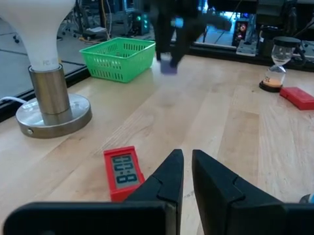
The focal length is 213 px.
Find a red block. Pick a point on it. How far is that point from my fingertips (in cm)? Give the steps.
Where the fingertips would meet: pixel (186, 156), depth ≈ 11.0 cm
Red block: pixel (122, 172), depth ≈ 21.3 cm
Ahead = object depth − fingertip depth = 21.3 − 11.0 = 10.3 cm
Right of the fingertips ≈ -5.4 cm
Down from the fingertips ≈ 3.4 cm
Total distance = √(ahead² + right² + down²) = √(10.3² + (-5.4)² + 3.4²) = 12.1 cm
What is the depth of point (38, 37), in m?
0.235
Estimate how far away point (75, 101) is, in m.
0.324
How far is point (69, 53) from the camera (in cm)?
329.3
